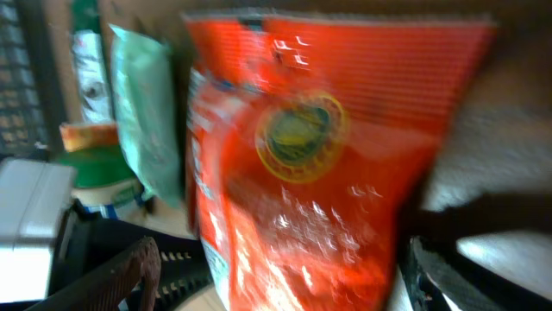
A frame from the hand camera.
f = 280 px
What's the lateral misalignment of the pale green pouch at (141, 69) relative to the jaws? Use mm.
left by 87 mm
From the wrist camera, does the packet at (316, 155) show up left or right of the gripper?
right
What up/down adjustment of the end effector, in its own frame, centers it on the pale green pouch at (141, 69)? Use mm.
up by 46 mm
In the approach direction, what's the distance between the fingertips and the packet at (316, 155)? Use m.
0.011 m
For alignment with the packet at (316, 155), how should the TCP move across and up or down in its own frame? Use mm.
right by 14 mm; up by 33 mm
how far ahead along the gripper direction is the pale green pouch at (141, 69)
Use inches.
4.5 in
